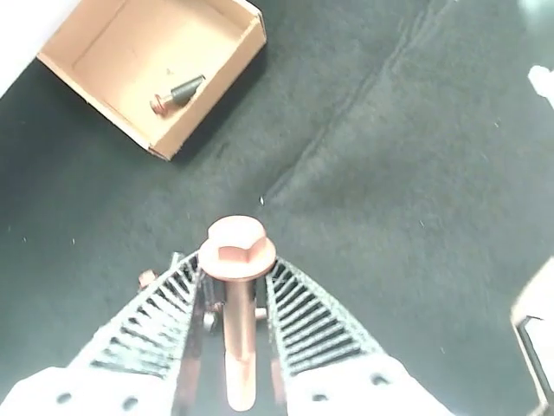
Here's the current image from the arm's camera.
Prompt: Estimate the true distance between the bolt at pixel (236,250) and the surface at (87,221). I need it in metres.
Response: ~0.301 metres

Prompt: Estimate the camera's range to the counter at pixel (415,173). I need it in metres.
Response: 0.340 metres or so.

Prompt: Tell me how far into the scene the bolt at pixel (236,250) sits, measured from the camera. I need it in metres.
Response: Estimated at 0.113 metres.

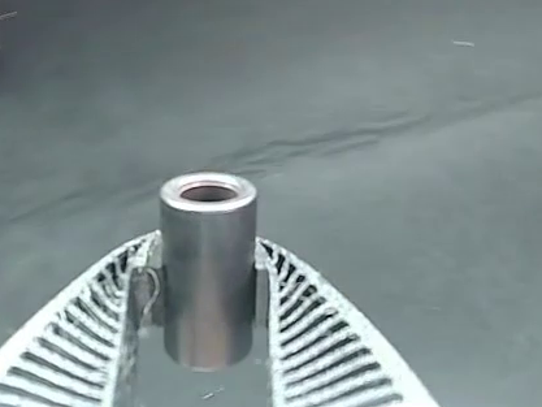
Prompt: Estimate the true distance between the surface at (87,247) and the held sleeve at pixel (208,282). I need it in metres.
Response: ~0.184 metres

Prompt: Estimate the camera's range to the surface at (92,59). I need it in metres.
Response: 0.333 metres or so.

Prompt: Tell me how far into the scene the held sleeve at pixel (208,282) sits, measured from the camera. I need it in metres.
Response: Estimated at 0.118 metres.

